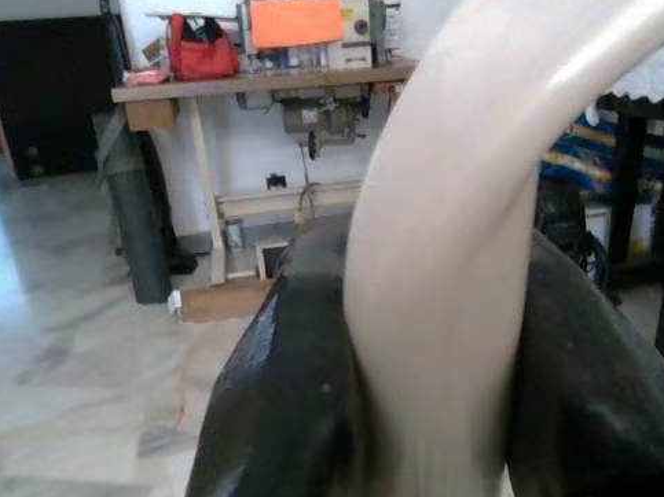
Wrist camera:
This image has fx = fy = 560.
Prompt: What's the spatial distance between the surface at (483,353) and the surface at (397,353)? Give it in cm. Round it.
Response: 1cm

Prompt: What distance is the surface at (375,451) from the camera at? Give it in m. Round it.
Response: 0.07m

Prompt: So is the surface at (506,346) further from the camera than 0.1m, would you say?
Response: nope

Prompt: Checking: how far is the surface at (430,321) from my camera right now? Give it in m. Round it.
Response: 0.06m

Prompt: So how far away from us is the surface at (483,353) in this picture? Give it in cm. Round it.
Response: 6cm

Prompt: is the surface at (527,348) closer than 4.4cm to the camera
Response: nope

